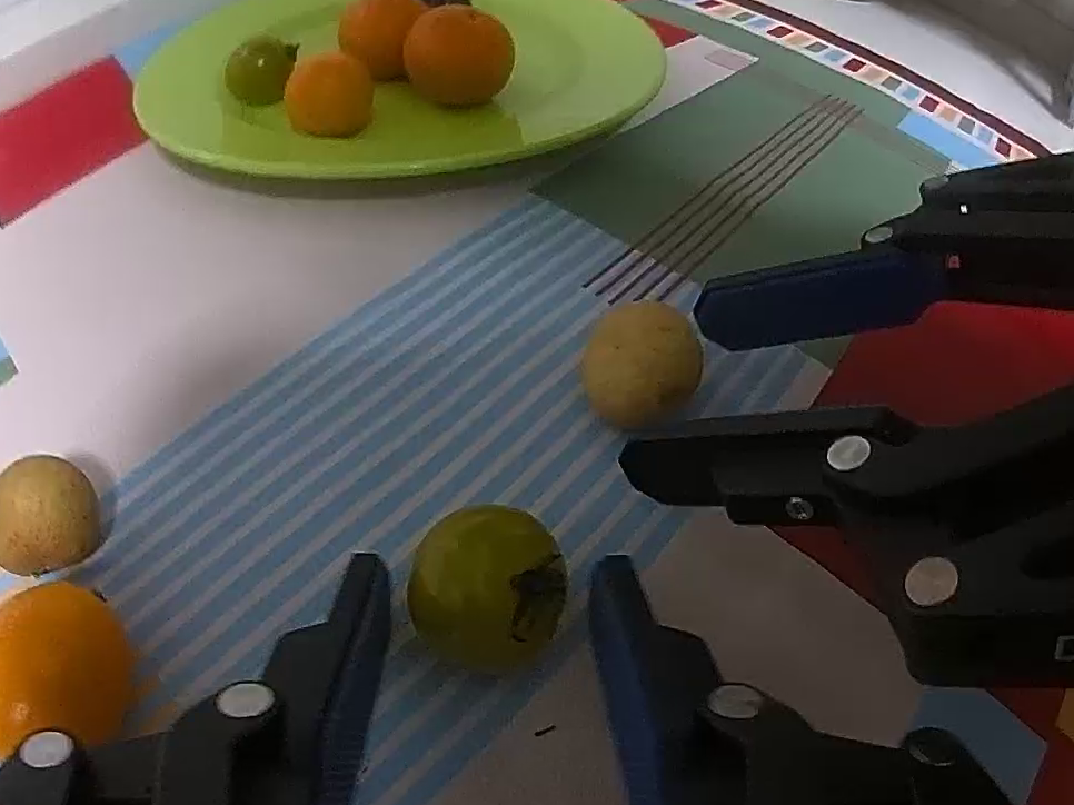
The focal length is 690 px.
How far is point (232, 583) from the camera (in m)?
0.128
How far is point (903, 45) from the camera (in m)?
0.355
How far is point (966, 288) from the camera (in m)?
0.119
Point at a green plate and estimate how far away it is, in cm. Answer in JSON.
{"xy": [586, 59], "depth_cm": 25.2}
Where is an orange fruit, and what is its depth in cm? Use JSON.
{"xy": [49, 662], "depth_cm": 9.0}
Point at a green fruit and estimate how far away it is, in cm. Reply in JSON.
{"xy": [487, 576], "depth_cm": 10.6}
